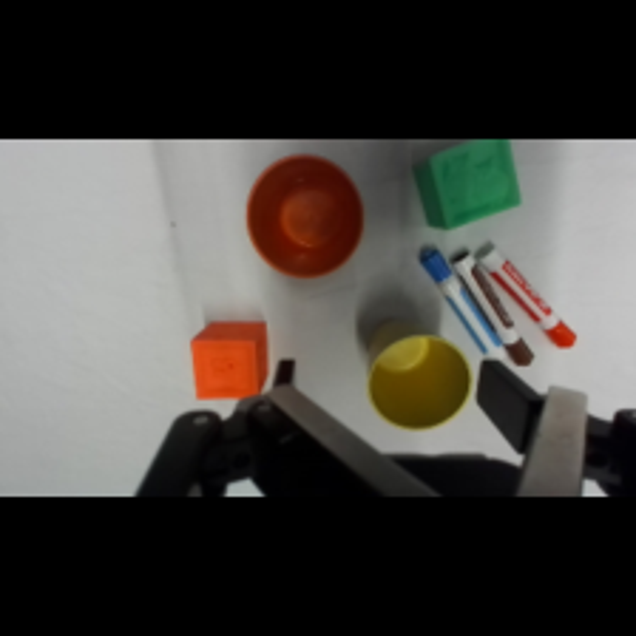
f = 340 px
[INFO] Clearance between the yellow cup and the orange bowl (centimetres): 6.9
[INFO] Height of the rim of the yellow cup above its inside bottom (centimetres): 7.4
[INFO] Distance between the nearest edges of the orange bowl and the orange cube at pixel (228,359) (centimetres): 6.6
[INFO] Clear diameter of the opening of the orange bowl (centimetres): 7.5
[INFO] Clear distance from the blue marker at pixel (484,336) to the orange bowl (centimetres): 6.6
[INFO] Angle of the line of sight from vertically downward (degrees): 15
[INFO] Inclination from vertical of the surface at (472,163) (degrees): 89
